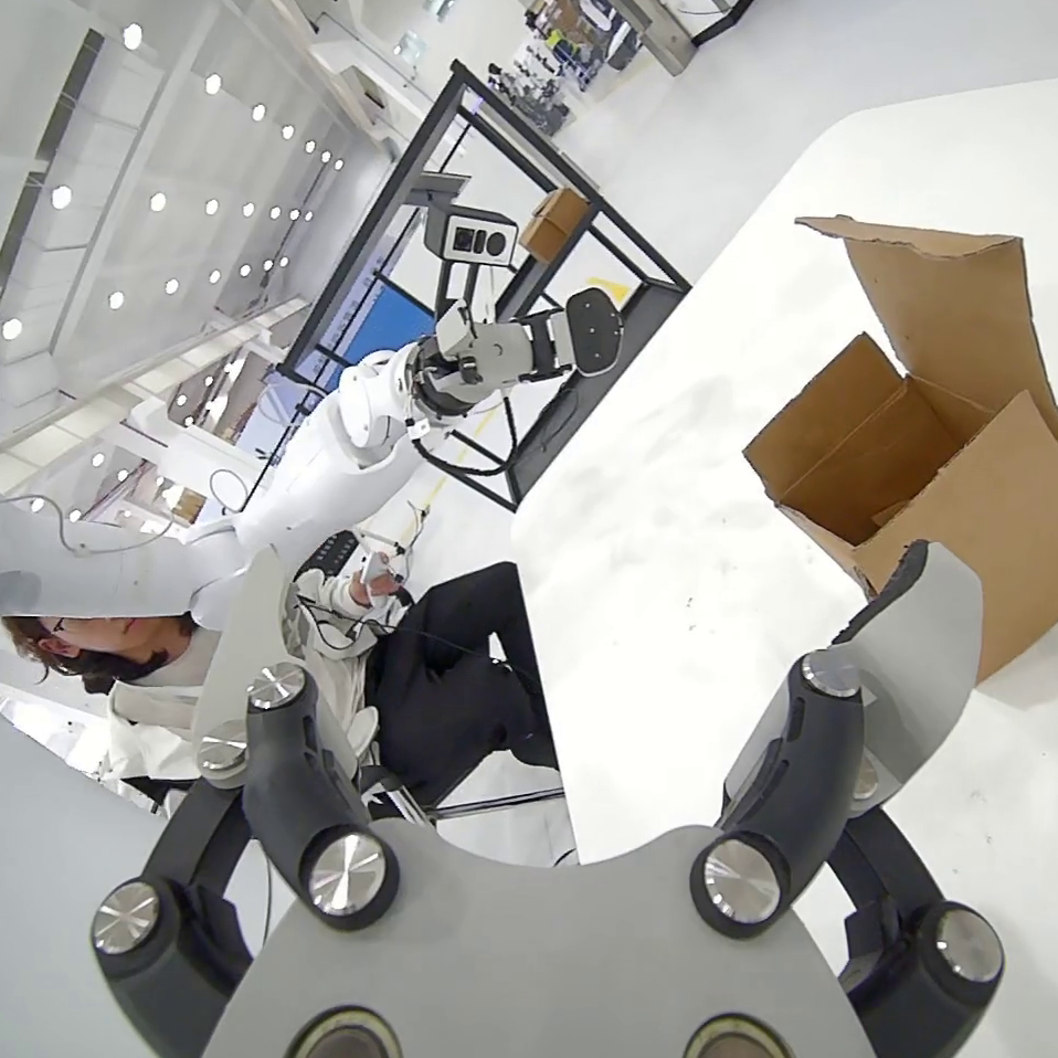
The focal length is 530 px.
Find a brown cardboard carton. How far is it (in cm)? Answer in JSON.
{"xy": [870, 455], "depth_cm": 25.1}
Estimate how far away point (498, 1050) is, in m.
0.045
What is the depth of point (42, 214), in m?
3.363
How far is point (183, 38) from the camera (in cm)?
351.2
